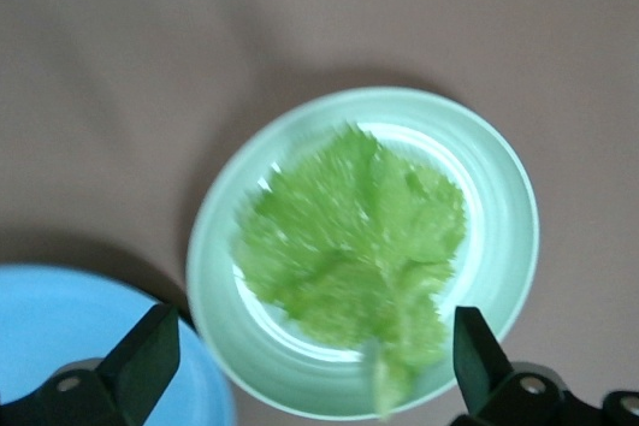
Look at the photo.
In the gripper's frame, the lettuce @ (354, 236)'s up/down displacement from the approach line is 1 cm up.
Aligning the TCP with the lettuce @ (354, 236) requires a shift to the right.
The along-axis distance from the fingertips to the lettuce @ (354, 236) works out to 10 cm.
